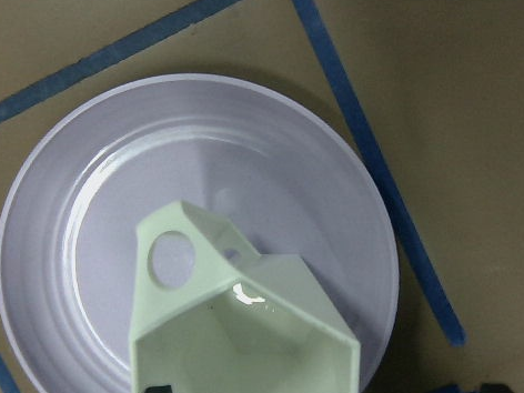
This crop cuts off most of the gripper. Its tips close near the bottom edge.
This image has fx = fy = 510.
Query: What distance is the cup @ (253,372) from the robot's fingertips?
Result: 113 mm
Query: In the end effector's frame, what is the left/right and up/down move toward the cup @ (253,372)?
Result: 31 mm left, 39 mm down
